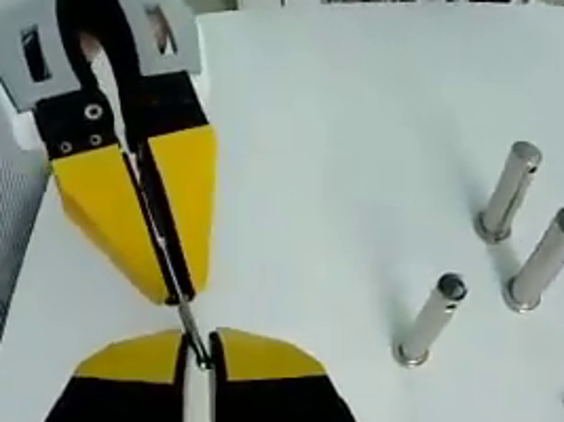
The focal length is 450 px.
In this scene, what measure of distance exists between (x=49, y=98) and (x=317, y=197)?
0.197 metres

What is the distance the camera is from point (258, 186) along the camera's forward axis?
294mm

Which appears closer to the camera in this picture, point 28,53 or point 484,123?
point 28,53

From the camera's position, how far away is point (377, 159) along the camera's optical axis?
0.314 m

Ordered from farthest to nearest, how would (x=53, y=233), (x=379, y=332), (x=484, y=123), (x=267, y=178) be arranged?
(x=484, y=123) → (x=267, y=178) → (x=53, y=233) → (x=379, y=332)

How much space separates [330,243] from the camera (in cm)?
26.4

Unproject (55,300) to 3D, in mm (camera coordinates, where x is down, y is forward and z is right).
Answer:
(55, 226, -123)

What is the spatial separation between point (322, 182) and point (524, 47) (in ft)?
1.117

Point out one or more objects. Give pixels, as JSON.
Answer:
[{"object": "thin dark cotter pin", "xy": [191, 330]}]

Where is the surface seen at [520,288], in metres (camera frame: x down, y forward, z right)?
(0.047, 0.224, 0.135)

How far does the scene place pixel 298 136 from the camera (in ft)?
1.083

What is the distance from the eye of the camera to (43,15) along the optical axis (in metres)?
0.126

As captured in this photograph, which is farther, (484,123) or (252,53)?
(252,53)

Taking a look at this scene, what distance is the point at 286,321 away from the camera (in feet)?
0.751

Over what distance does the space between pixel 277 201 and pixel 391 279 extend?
0.290ft

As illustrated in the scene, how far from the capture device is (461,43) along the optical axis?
1.448ft

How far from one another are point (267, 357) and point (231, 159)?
226mm

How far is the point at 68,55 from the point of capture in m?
0.126
